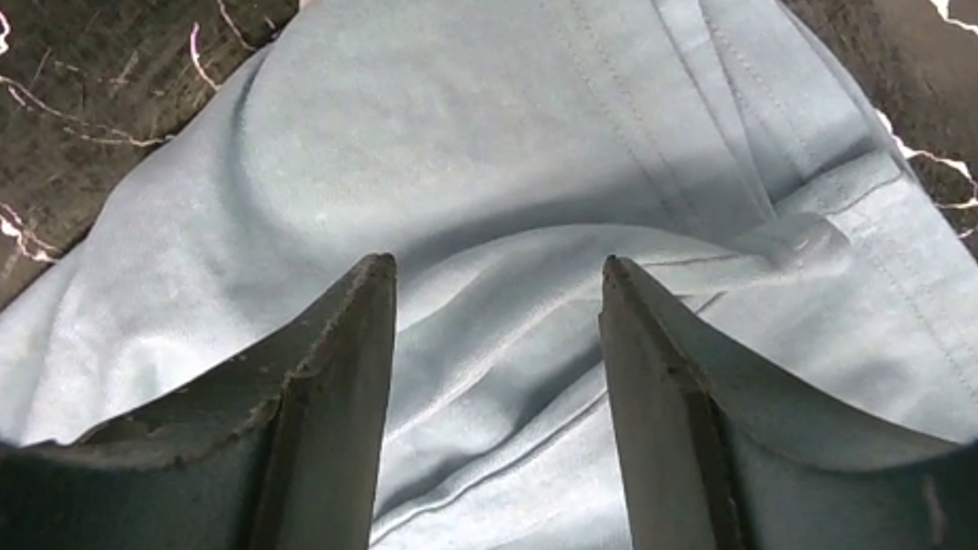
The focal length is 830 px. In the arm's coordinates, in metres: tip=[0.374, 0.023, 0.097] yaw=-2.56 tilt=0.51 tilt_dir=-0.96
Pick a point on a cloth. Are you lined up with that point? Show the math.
Cloth: at (554, 81)
Going straight down, the gripper lands at: (504, 140)
Error right in the image ≈ 0.014 m
Error up in the image ≈ 0.016 m
Image right, in the arm's axes = (cos(yaw), sin(yaw)) = (cos(-2.56), sin(-2.56)) = (-0.836, -0.549)
Image up, in the arm's axes = (-sin(yaw), cos(yaw)) = (0.549, -0.836)
Move = error right * image right + error up * image up = 0.014 * (-0.836, -0.549) + 0.016 * (0.549, -0.836) = (-0.003, -0.021) m
Target = tip + move = (0.374, 0.023) + (-0.003, -0.021) = (0.371, 0.002) m
Length of the move = sqrt((-0.003)^2 + (-0.021)^2) = 0.021 m
Lined up (within 0.02 m)? 0.021 >= 0.02, so no
